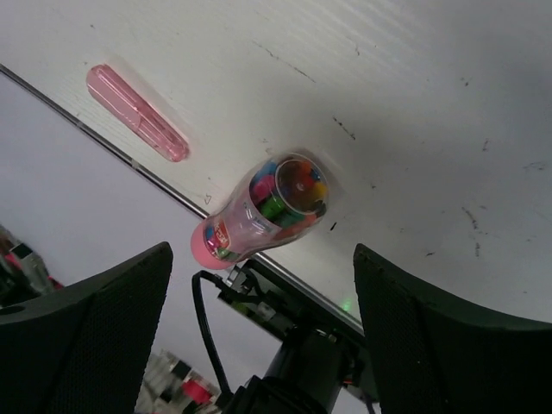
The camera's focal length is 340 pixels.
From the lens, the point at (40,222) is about 0.557 m away.
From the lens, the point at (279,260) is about 0.284 m away.
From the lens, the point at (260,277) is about 0.308 m away.
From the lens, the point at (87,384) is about 0.083 m away.
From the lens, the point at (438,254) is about 0.199 m away.
